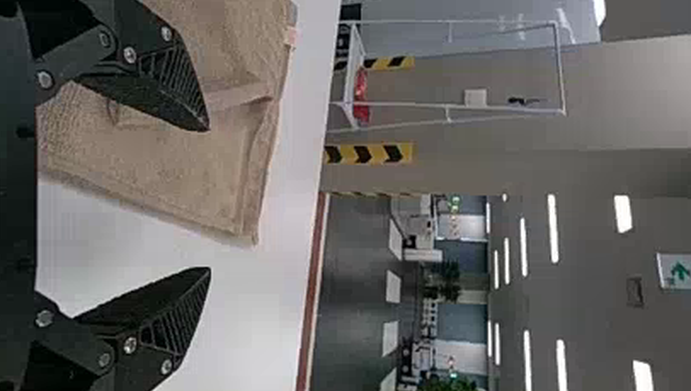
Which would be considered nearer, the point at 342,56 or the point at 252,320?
the point at 252,320

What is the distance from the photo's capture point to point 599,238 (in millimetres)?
4153

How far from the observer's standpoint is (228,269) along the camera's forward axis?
369 millimetres

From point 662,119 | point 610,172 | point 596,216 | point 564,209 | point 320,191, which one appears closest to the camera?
point 662,119

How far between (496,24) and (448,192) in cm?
117.1

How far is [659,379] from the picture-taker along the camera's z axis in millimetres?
2960

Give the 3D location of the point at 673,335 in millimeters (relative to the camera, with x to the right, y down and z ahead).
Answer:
(2516, 1079, 2810)

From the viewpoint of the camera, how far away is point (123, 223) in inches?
9.78

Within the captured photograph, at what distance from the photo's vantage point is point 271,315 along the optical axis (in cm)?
46.2

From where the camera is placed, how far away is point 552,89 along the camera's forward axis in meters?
2.084

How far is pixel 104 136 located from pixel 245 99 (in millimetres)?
141

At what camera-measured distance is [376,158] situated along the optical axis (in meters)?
2.270

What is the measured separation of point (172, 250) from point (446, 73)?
89.90 inches

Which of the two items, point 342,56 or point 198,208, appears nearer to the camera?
point 198,208

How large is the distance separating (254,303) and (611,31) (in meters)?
4.236

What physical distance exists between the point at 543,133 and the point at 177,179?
214.6cm

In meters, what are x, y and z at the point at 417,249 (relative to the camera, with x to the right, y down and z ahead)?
(1.823, 1.353, 9.315)

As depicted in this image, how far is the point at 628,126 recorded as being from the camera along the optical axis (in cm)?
191.4

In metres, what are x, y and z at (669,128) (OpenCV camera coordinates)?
(1.648, -0.342, 1.862)

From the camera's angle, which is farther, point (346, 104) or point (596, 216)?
point (596, 216)

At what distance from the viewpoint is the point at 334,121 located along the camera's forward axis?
2339 mm

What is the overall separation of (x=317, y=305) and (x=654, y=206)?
294.5 cm

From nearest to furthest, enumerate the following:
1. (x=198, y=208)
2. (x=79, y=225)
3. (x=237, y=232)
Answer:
(x=79, y=225)
(x=198, y=208)
(x=237, y=232)
